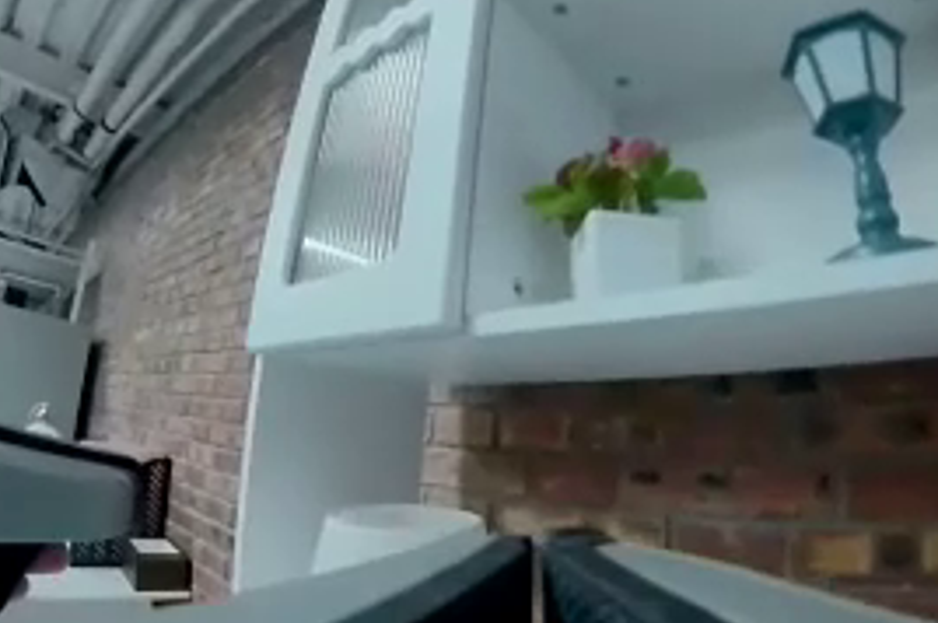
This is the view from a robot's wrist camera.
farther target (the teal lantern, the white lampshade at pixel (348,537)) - The white lampshade.
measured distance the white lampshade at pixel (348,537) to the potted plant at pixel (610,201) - 0.345 m.
